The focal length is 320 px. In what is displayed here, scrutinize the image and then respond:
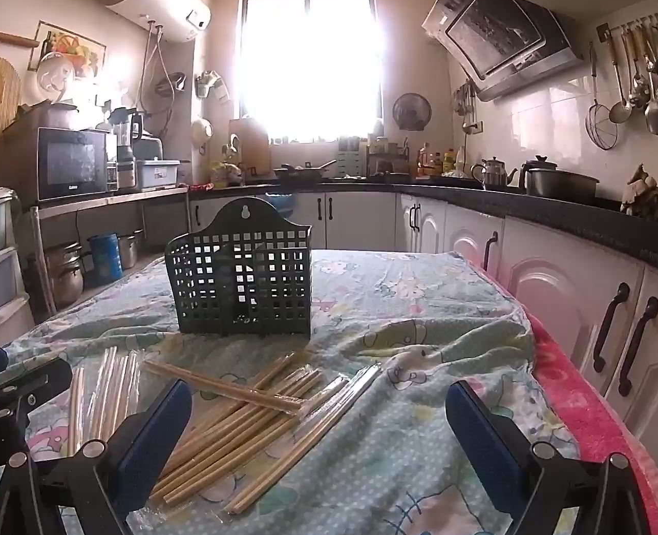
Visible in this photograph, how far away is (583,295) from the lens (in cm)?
37.8

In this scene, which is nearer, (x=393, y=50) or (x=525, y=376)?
(x=525, y=376)

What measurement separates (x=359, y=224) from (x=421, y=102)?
1177 mm

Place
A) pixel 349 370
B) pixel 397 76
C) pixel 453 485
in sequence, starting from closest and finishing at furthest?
pixel 453 485
pixel 349 370
pixel 397 76

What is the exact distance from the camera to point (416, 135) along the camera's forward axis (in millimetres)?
2184

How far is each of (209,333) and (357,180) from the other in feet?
5.611

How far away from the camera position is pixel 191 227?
71.54 inches

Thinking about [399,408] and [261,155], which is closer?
[399,408]

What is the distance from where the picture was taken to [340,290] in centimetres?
55.7

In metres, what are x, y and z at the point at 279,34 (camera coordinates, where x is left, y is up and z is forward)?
(0.390, 1.993, 2.108)

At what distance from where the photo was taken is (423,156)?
193.6cm

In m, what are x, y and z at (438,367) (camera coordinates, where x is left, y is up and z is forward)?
(-0.118, -0.104, 0.309)

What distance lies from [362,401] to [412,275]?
0.432m

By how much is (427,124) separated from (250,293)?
2281 millimetres

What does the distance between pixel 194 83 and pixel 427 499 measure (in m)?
2.473

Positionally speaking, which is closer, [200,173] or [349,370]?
[349,370]

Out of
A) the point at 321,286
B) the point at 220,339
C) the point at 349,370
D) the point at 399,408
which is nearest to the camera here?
the point at 399,408

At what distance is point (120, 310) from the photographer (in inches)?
18.60

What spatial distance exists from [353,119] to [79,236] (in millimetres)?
2049

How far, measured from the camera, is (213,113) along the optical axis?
2139 millimetres

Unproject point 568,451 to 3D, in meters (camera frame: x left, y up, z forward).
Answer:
(-0.183, -0.131, 0.153)

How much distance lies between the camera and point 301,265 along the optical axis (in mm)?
365

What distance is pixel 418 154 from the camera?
2.197m
